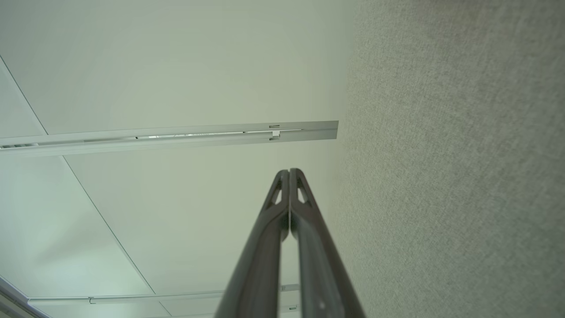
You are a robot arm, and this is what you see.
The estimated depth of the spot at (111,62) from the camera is 61.2cm.
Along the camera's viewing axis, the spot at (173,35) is 58.5cm out.
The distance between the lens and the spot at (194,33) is 58.5cm.
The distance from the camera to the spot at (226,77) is 65.1cm.
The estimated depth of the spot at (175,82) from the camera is 65.1cm.
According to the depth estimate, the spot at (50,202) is 80.2cm from the camera.
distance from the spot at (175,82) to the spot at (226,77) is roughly 15.7cm
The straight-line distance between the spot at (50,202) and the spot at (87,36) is 66.5cm.
